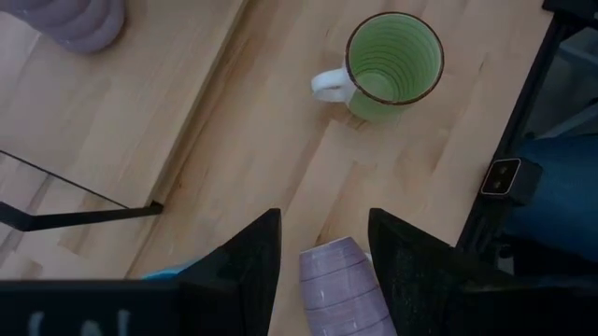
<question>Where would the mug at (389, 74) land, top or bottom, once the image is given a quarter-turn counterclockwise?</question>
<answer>Top.</answer>
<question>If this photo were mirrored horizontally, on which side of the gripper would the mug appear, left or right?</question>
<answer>Left.</answer>
